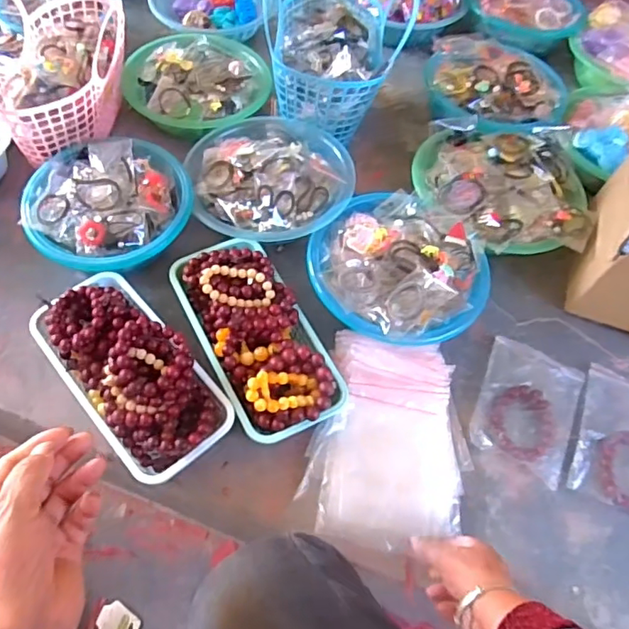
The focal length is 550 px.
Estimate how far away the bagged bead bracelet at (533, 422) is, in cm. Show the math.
Edge pixels: (496, 336), (555, 489)
True size ≈ 20.3 cm
Size in pixels = √((555 − 496)² + (489 − 336)²) = 164 px
Distance from the camera = focal length × true size / size in pixels = 550 × 20.3 / 164 = 68.1 cm
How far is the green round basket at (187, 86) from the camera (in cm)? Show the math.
Edge pixels: (121, 85), (272, 85)
True size ≈ 25.1 cm
Size in pixels = 272 − 121 = 151 px
Distance from the camera = focal length × true size / size in pixels = 550 × 25.1 / 151 = 91.4 cm
